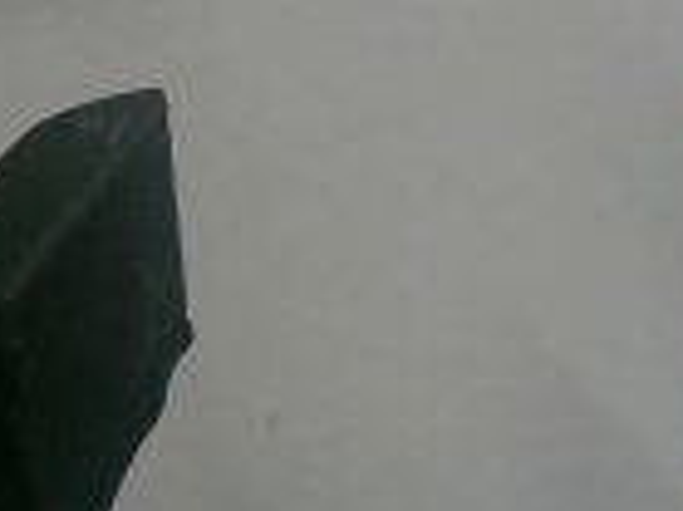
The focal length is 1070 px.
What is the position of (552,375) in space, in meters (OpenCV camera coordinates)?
(0.042, 0.023, 0.209)

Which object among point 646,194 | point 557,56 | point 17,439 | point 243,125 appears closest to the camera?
point 17,439

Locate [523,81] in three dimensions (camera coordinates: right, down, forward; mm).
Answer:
(42, -40, 242)

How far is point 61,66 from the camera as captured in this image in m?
0.30

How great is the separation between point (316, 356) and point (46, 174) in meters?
0.15

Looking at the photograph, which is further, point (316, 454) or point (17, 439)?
point (316, 454)

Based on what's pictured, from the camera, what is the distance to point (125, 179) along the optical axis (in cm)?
9.0

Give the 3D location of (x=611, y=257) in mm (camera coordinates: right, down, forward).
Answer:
(56, 0, 215)

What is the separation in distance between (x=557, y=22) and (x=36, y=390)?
19.6 centimetres

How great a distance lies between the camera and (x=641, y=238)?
214mm

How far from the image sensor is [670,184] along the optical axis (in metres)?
0.22

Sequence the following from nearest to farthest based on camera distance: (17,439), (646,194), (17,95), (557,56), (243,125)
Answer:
1. (17,439)
2. (646,194)
3. (557,56)
4. (243,125)
5. (17,95)

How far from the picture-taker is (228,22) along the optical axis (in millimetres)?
286

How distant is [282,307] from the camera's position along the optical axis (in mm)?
240

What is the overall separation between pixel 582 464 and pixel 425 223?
0.211 feet

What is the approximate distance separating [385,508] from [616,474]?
0.04 m

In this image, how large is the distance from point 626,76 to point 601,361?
6.7 cm

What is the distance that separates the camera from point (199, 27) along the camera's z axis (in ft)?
0.95

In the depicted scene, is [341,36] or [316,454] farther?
[341,36]

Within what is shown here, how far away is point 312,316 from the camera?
0.24 metres

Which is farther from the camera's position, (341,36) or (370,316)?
(341,36)

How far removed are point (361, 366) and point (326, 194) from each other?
0.146 ft

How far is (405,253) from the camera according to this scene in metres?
0.23
